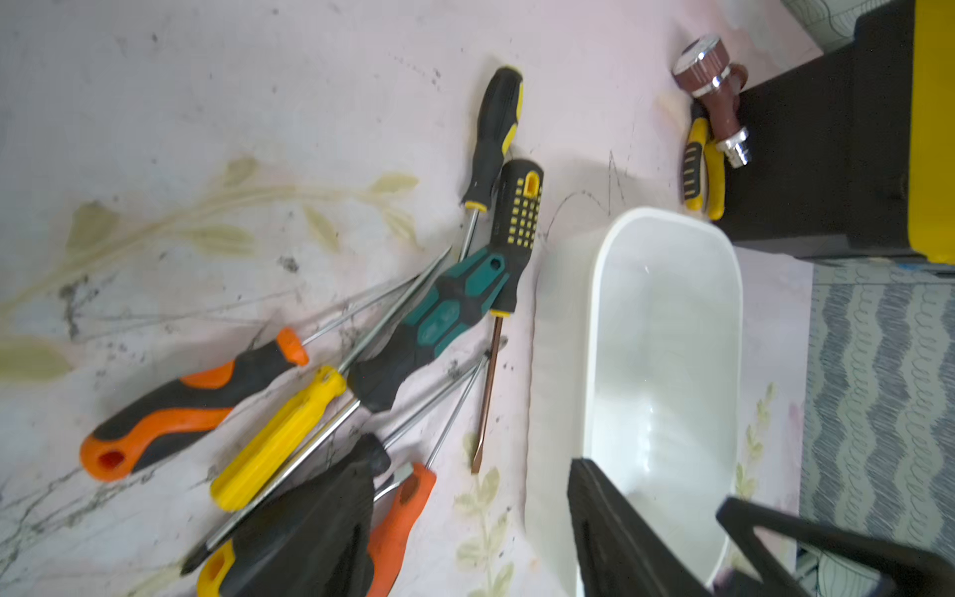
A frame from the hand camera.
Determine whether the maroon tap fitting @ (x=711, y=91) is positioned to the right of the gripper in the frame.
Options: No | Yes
Yes
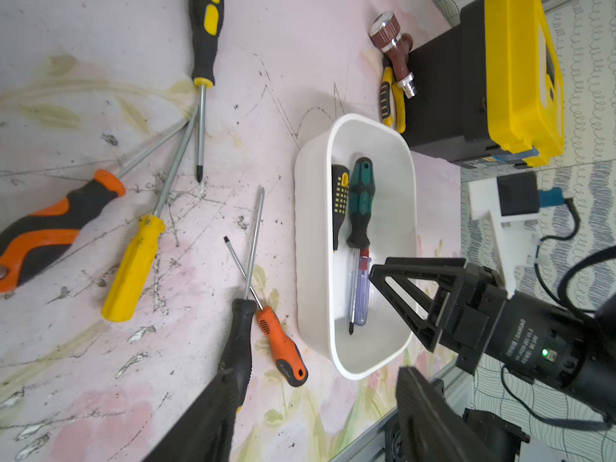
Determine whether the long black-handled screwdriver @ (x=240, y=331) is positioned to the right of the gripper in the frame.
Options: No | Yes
No
